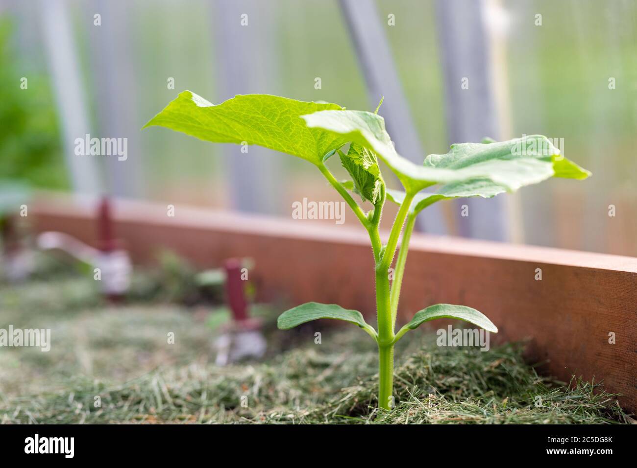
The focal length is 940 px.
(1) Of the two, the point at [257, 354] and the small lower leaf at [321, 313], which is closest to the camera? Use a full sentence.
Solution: Of the two, the point at [257, 354] and the small lower leaf at [321, 313], the one nearest the camera is the small lower leaf at [321, 313].
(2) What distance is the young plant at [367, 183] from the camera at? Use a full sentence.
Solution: The distance between the lens and the young plant at [367, 183] is 41.7 cm.
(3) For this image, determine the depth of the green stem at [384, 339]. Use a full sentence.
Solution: Seen from the camera, the green stem at [384, 339] lies at a depth of 42.3 cm.
